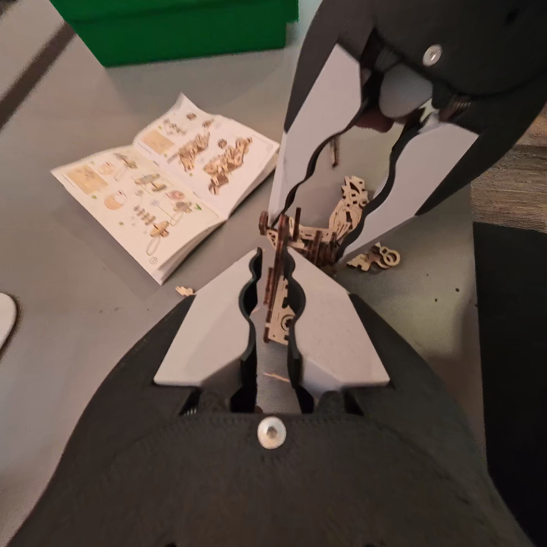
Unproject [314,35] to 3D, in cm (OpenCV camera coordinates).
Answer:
(1.8, -10.4, 10.0)

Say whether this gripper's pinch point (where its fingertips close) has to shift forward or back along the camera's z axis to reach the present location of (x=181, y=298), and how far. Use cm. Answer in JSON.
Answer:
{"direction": "forward", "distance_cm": 5.3}

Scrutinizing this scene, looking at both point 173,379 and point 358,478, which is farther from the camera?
point 173,379

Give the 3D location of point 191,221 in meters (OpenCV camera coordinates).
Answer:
(-0.076, -0.048, 0.214)

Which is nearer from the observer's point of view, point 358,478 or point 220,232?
point 358,478

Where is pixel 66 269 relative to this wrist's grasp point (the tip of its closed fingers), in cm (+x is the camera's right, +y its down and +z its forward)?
(-20.4, 1.2, 7.5)

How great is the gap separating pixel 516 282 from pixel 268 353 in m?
0.21

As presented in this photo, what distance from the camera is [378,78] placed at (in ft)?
0.39

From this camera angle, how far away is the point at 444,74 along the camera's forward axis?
9.1cm

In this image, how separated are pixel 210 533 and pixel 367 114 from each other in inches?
7.38

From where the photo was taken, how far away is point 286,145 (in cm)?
12.8

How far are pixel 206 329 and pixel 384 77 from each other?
5.78 inches

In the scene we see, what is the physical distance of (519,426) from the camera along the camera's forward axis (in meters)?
0.15

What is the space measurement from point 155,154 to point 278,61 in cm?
20.1

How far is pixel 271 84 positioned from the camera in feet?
0.93

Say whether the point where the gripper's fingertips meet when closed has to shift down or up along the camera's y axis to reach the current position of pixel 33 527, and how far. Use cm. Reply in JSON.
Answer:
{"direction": "down", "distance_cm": 6.0}

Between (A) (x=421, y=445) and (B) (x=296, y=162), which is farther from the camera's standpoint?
(B) (x=296, y=162)

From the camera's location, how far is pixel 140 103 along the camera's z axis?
0.30 meters

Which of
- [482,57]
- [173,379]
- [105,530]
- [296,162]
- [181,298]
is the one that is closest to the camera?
[105,530]

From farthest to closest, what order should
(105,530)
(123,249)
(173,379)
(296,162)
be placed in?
1. (123,249)
2. (296,162)
3. (173,379)
4. (105,530)

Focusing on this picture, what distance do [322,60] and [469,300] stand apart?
0.19m

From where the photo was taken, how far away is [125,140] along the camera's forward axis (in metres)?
0.28

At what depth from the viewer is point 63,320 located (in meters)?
0.21

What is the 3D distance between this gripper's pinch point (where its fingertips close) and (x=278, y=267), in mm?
13

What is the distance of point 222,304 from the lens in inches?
3.52

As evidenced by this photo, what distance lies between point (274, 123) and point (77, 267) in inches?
10.10

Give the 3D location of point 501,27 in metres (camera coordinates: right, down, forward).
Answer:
(0.079, -0.086, 0.080)
